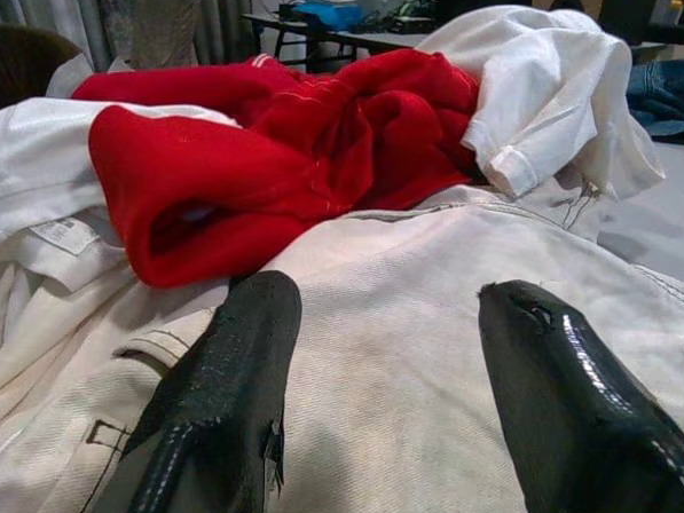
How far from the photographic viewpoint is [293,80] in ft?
1.341

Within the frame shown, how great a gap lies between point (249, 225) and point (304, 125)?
0.086 m

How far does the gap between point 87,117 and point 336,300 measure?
0.504ft

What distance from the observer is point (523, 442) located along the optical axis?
7.8 centimetres

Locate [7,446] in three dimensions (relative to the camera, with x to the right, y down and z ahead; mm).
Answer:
(-93, 53, 130)

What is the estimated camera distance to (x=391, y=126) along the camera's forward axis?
0.861 feet

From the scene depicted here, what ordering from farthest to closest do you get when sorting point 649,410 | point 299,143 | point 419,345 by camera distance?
point 299,143
point 419,345
point 649,410

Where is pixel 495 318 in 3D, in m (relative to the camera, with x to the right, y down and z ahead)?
(0.031, 0.013, 0.092)

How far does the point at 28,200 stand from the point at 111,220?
0.045m

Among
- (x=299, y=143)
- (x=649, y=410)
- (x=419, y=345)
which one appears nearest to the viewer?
(x=649, y=410)

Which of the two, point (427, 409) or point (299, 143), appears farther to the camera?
point (299, 143)

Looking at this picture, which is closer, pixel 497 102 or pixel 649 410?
pixel 649 410

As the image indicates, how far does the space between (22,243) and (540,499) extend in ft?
0.738

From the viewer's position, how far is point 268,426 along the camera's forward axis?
0.246ft

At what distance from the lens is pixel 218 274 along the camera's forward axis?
0.213m

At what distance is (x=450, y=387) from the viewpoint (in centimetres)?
18.2

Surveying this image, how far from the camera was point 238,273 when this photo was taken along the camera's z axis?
224 mm

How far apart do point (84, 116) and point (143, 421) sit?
21.3cm

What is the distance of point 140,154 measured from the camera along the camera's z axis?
0.629 ft

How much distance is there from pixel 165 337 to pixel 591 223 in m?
0.293

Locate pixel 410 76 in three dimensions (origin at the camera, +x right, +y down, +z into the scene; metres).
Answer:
(0.041, -0.108, 0.279)

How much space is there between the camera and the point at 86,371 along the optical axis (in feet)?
0.637

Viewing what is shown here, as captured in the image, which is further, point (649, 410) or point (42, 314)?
point (42, 314)
